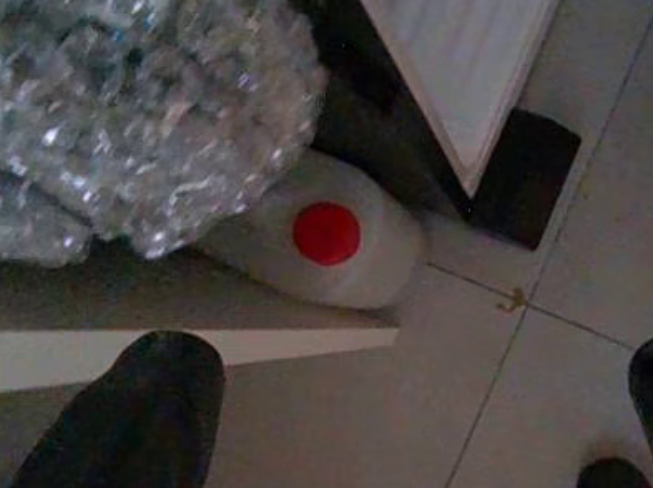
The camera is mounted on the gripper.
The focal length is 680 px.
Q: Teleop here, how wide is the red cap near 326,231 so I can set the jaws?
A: Side to side, the width of the red cap near 326,231 is about 51 mm.
